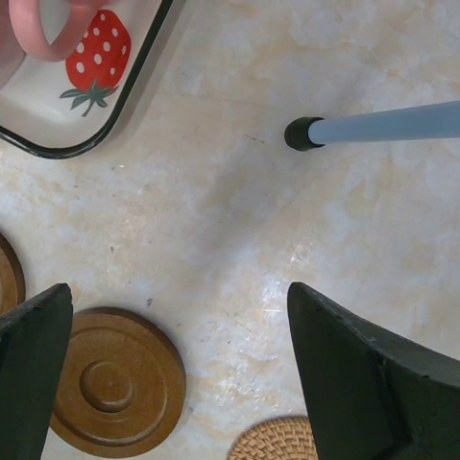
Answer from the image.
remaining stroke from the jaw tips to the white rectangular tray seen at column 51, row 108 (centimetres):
15.6
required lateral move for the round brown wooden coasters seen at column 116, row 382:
left
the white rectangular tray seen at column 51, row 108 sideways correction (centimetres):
left by 8.6
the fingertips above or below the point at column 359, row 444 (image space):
above
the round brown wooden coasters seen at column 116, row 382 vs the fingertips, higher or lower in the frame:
lower
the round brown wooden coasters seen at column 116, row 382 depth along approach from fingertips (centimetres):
2.8
